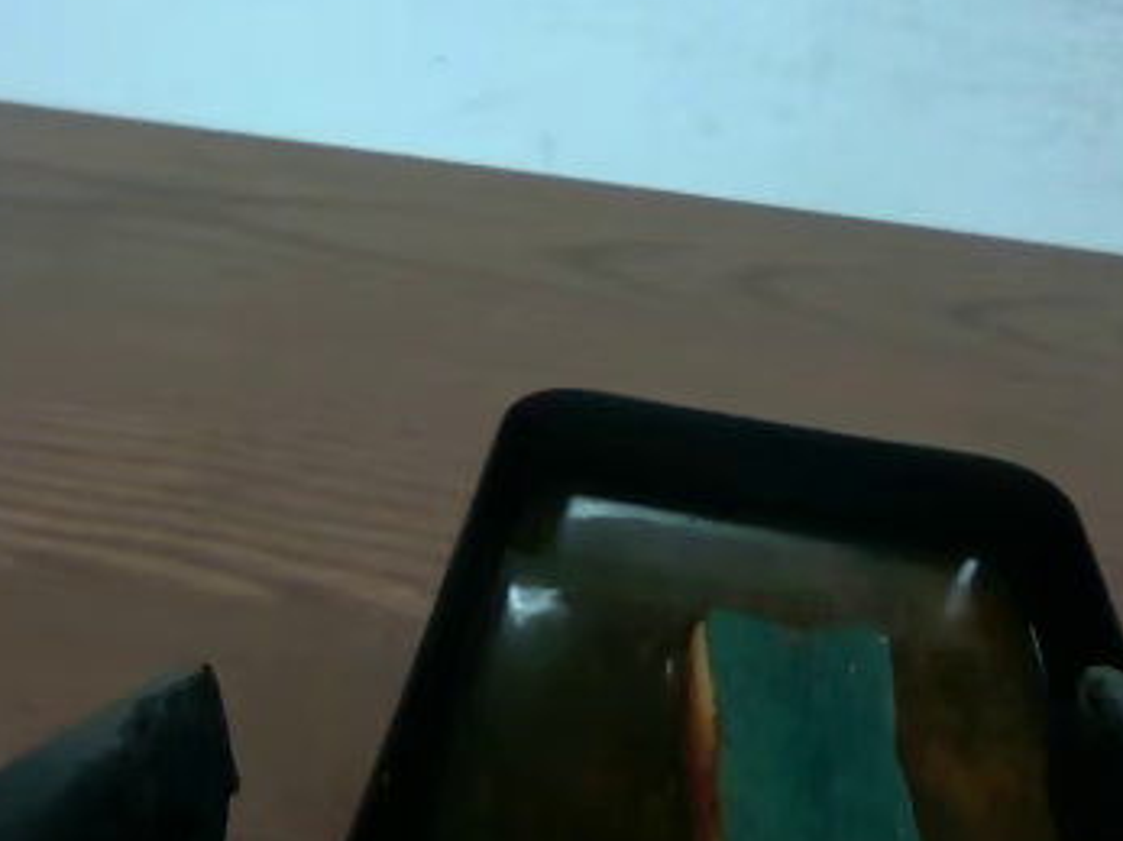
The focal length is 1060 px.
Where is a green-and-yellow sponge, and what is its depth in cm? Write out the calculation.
Position in the image: (813, 755)
Endpoints: (718, 779), (902, 766)
Size in the image = √((902 - 718)² + (779 - 766)²) = 184 px
Actual size ≈ 4.6 cm
Depth = focal length · actual size / size in the image = 1060 · 4.6 / 184 = 26.5 cm
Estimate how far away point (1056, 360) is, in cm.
50.3
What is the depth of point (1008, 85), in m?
0.556
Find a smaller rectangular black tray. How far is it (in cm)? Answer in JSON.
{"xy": [571, 464], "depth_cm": 36.4}
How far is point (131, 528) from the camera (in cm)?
33.1
